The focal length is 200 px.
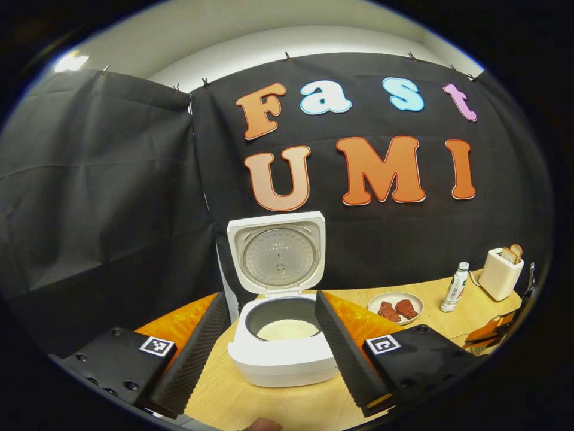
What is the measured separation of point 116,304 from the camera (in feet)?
1.307

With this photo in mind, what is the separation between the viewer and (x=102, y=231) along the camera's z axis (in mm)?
409

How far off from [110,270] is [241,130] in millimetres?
962

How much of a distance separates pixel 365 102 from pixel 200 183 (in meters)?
0.973

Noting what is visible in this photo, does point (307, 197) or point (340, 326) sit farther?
point (307, 197)

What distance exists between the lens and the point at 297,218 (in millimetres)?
434

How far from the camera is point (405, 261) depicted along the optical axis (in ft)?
2.280

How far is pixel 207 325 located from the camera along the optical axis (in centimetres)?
9.0

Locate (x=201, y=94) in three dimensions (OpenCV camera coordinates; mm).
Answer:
(-551, -950, 967)

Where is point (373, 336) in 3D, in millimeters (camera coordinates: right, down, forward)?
(48, 71, 74)

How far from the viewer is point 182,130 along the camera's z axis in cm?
89.8

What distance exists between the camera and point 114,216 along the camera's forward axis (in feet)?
1.528

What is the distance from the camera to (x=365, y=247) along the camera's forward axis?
76.1 centimetres

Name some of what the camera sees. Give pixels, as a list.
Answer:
- white rice cooker [281, 359]

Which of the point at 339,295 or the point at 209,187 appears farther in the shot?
the point at 209,187

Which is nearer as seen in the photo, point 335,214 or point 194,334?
point 194,334

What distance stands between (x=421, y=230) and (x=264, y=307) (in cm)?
68.7

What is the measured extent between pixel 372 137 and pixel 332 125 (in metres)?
0.178
